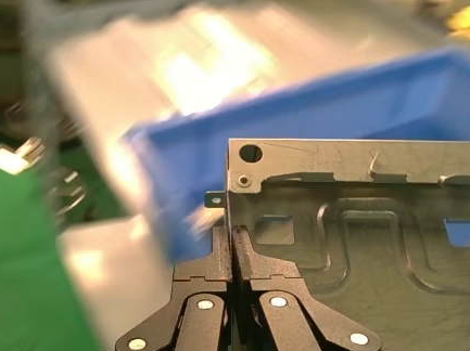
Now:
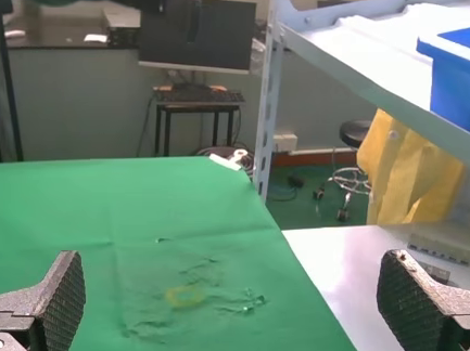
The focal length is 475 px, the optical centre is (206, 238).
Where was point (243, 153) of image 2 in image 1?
[35, 142]
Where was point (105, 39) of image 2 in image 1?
out of view
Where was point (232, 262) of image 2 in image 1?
[3, 299]
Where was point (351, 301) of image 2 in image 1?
[141, 309]
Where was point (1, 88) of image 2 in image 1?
out of view
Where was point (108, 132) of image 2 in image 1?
out of view
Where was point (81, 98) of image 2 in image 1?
out of view
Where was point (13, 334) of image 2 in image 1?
on the gripper
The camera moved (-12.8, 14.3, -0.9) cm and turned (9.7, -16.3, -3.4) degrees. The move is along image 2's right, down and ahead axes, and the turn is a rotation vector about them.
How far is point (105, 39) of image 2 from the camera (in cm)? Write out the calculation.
Same point in image 1: out of view, so can't triangulate
Depth by eye ≈ 218.5 cm
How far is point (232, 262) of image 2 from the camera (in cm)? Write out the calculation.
Same point in image 1: (3, 299)
Lens distortion: small
Corrected for the turn = (3, 299) rotated by (-9.7, 16.3, 3.4) degrees = (140, 368)
Parallax in y = 368 - 262 = 106 px
Pixels from centre = 368 - 238 = 130 px
Depth = (focal length × move down - pixels from centre × move ahead) / parallax = (475 × 14.3 - 130 × (-0.9)) / 106 = (6792.5 - (-117)) / 106 = 6909.5 / 106 = 65.2 cm
